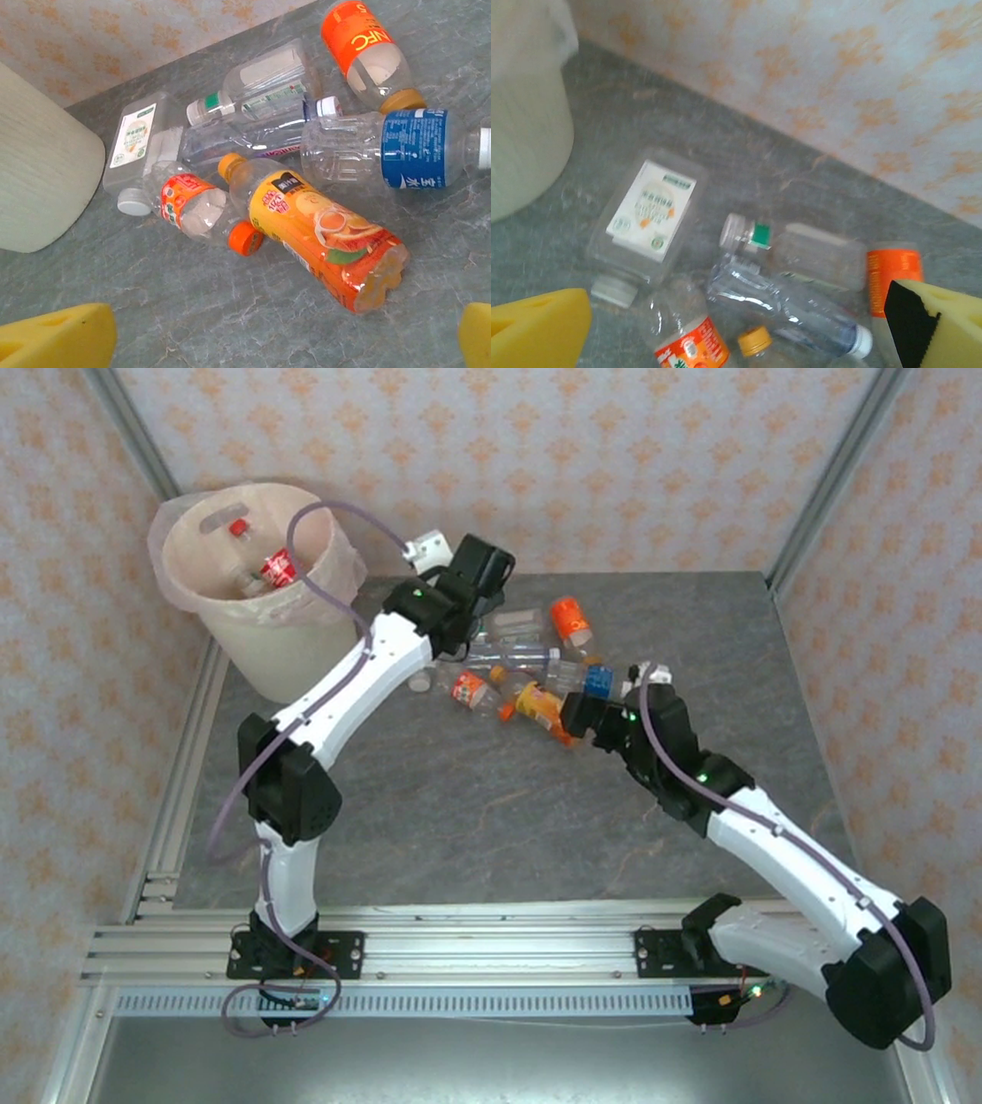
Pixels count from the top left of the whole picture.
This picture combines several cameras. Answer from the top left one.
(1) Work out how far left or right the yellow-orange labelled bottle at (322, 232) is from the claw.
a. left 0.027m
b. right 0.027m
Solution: b. right 0.027m
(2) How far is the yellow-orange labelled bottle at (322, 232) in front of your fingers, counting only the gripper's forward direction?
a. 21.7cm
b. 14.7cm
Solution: b. 14.7cm
